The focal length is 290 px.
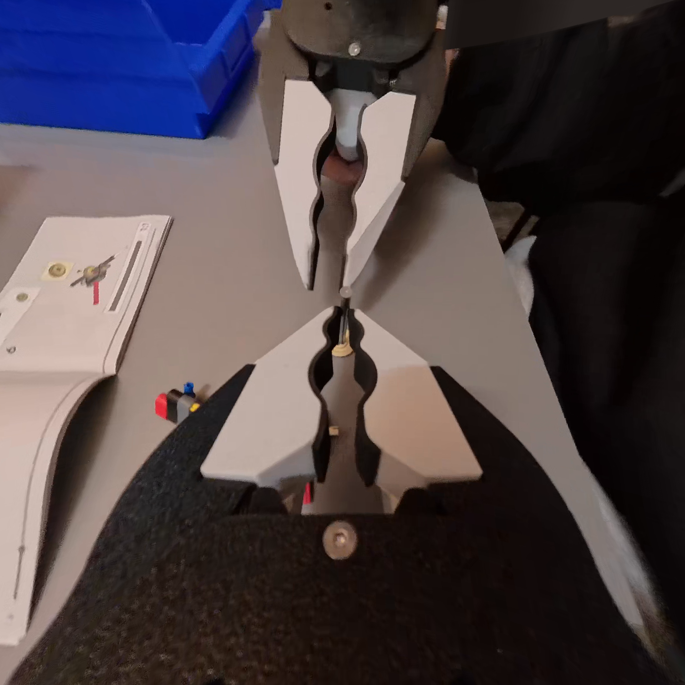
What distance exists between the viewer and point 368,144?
0.477 feet

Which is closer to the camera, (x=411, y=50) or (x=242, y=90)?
(x=411, y=50)

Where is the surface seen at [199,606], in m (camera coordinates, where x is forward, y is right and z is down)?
(0.043, -0.021, 0.039)

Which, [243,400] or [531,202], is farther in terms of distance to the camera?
[531,202]

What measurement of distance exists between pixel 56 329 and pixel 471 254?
301 mm

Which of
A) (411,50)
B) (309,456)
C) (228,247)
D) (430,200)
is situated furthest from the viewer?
(430,200)

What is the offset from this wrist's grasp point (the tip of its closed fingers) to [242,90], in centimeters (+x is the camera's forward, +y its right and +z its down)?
(17.2, -11.3, -27.0)

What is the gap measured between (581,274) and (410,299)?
0.128 meters

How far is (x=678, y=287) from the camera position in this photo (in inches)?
6.34

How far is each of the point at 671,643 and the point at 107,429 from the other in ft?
1.052

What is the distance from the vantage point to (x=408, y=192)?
0.834ft

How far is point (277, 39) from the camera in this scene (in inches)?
5.62

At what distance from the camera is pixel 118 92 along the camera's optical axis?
255 mm

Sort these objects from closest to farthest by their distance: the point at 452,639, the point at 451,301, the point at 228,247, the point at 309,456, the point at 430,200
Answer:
the point at 452,639
the point at 309,456
the point at 451,301
the point at 228,247
the point at 430,200

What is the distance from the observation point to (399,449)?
0.228ft

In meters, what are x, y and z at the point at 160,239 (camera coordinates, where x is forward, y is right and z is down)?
(0.229, -0.145, -0.082)

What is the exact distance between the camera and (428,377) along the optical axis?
92mm

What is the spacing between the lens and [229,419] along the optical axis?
77mm

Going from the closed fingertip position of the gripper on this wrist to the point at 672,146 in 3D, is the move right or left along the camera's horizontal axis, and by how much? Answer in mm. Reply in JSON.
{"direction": "right", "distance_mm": 236}

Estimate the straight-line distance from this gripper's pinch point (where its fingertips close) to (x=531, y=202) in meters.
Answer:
0.237

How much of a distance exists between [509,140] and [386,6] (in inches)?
5.42

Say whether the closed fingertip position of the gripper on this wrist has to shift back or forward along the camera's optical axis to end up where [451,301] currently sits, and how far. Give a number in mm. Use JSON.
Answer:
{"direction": "forward", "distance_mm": 54}

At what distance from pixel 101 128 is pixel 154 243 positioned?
7.06 inches

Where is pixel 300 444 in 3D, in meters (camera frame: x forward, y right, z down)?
(0.070, -0.010, 0.025)

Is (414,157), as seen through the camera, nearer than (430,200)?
Yes

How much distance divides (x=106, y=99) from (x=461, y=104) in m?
0.312

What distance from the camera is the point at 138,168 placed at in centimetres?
26.9
